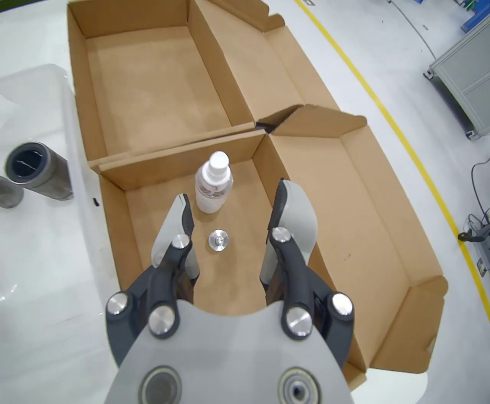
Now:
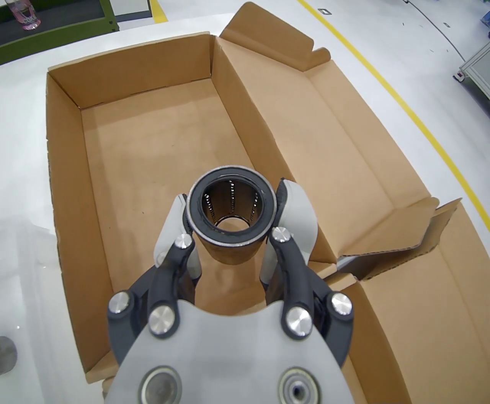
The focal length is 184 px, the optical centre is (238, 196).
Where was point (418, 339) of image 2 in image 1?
[313, 183]
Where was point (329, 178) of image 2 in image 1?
[262, 88]
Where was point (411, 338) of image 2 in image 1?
[307, 179]
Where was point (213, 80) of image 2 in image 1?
[189, 27]
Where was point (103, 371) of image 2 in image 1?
[100, 161]
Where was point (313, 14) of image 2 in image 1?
[298, 4]
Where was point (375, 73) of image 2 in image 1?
[350, 64]
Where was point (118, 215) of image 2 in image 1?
[111, 107]
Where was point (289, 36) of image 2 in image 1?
[249, 0]
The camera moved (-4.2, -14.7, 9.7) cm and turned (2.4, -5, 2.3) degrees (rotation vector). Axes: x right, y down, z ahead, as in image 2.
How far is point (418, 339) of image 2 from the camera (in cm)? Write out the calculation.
Match in image 1: (313, 183)
Lens distortion: too large to triangulate
Depth ≈ 15.1 cm
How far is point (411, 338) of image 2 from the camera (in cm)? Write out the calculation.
Match in image 1: (307, 179)
Lens distortion: too large to triangulate
Depth ≈ 14.8 cm
